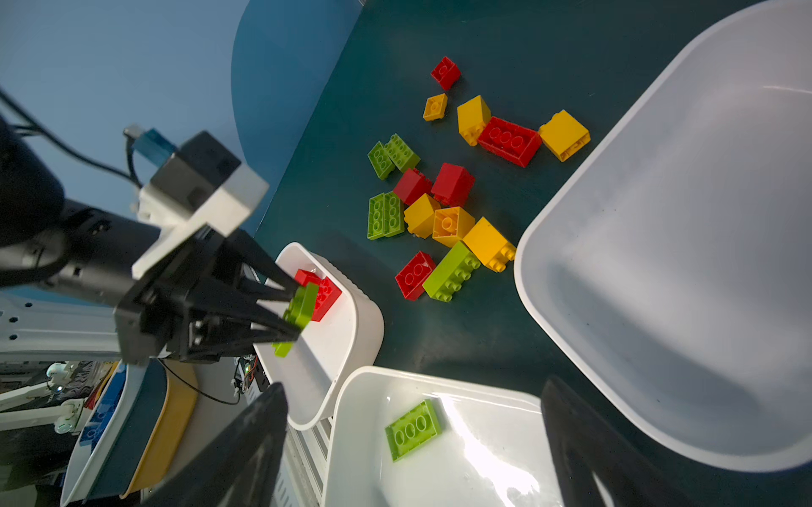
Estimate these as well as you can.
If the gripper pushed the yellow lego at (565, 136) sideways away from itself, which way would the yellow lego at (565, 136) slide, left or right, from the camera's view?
right

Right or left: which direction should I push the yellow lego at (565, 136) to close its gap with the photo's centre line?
left

